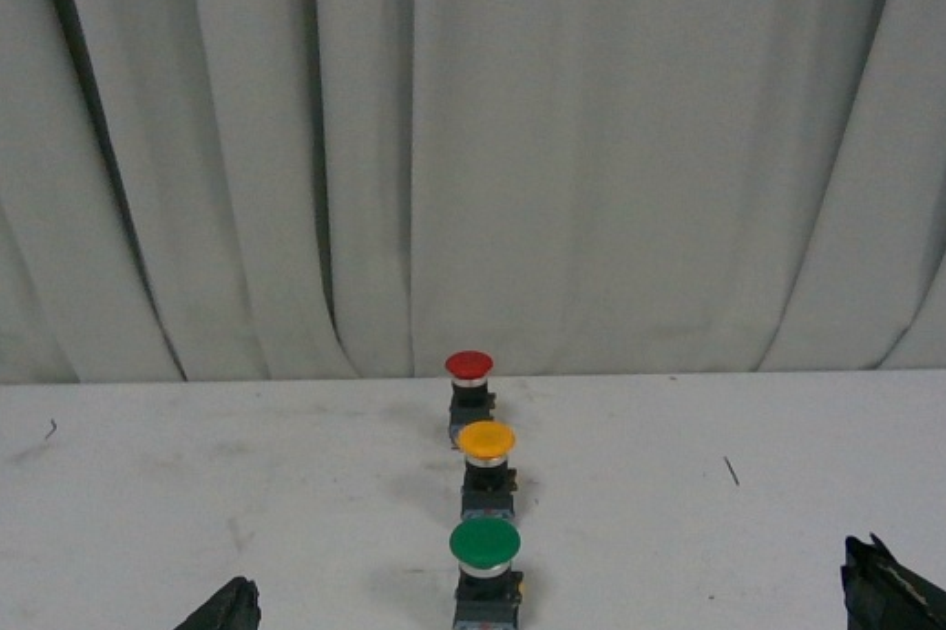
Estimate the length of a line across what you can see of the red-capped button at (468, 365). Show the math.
True size ≈ 3.6 cm
Edge pixels: (446, 365), (492, 365)
Apparent size = 492 − 446 = 46 px
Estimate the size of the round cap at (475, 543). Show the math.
True size ≈ 3.8 cm
Edge pixels: (450, 543), (519, 543)
Apparent size = 519 − 450 = 69 px
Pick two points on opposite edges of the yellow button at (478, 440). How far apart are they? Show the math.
True size ≈ 3.6 cm
Edge pixels: (459, 440), (514, 440)
Apparent size = 514 − 459 = 55 px
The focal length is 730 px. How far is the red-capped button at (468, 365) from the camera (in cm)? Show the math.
Depth = focal length × true size ÷ apparent size = 730 × 3.6 ÷ 46 = 57.1 cm
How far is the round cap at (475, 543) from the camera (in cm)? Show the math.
Depth = focal length × true size ÷ apparent size = 730 × 3.8 ÷ 69 = 40.2 cm
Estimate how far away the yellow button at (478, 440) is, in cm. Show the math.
Depth = focal length × true size ÷ apparent size = 730 × 3.6 ÷ 55 = 47.8 cm
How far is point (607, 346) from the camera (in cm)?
68.4
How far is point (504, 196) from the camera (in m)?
0.60
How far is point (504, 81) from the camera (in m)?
0.55
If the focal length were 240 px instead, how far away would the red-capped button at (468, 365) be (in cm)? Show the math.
Depth = focal length × true size ÷ apparent size = 240 × 3.6 ÷ 46 = 18.8 cm
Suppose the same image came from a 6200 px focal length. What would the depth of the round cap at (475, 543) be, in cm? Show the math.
Depth = focal length × true size ÷ apparent size = 6200 × 3.8 ÷ 69 = 341.4 cm
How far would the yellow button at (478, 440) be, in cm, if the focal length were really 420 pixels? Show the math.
Depth = focal length × true size ÷ apparent size = 420 × 3.6 ÷ 55 = 27.5 cm
